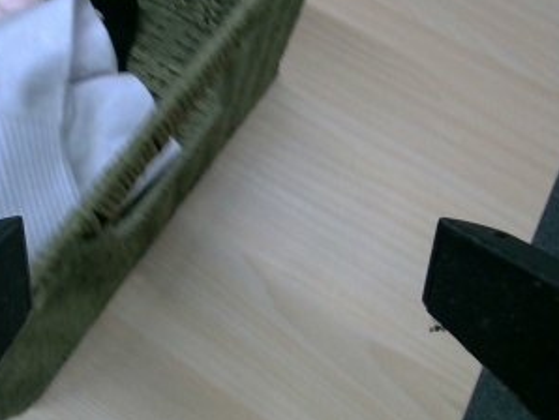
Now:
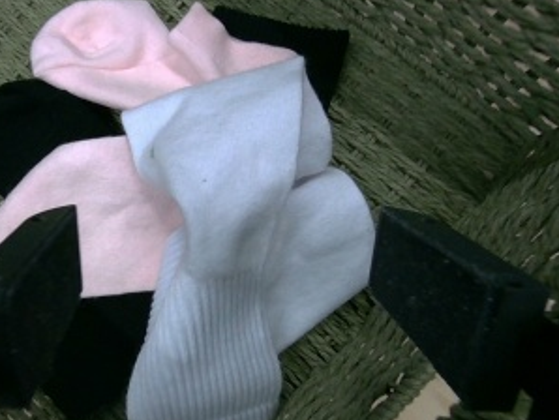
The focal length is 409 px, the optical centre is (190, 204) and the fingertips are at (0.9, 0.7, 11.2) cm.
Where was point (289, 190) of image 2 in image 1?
[72, 68]
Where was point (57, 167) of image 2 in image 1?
out of view
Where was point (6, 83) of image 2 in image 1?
out of view
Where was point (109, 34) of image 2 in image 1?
out of view
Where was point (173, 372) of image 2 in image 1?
out of view
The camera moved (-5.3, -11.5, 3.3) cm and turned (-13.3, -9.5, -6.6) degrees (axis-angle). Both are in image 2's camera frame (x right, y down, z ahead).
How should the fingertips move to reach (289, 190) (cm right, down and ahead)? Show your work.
Match in image 1: (72, 68)
Lens distortion: small
Without the rotation = (72, 68) rotated by (13.3, 9.5, 6.6) degrees = (157, -52)
Parallax in y = -52 - 190 = -242 px
Pixels from centre = -52 - 204 = -256 px
Depth = (focal length * move down - pixels from centre * move ahead) / parallax = (409 * (-11.5) - (-256) * 3.3) / (-242) = (-4703.5 - (-844.8)) / (-242) = -3858.7 / (-242) = 15.9 cm
Right of the camera = (x - centre x) * depth / focal length = (289 - 190) * 15.9 / 409 = 3.8 cm
Down from the camera = (y - centre y) * depth / focal length = (190 - 204) * 15.9 / 409 = -0.5 cm
From the fingertips = (right, down, depth) - fingertips = (3.8, -0.5, 15.9) - (0.9, 0.7, 11.2) = (2.9, -1.2, 4.7) cm
Would the fingertips close on that exact spot? no
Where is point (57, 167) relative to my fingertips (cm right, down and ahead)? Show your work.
Match in image 1: out of view, so can't triangulate
Depth ≈ 18.9 cm
Right of the camera = (x - centre x) * depth / focal length = (57 - 190) * 18.9 / 409 = -6.1 cm
Down from the camera = (y - centre y) * depth / focal length = (167 - 204) * 18.9 / 409 = -1.7 cm
From the fingertips = (right, down, depth) - fingertips = (-6.1, -1.7, 18.9) - (0.9, 0.7, 11.2) = (-7.0, -2.4, 7.7) cm
Would the fingertips close on that exact spot? no
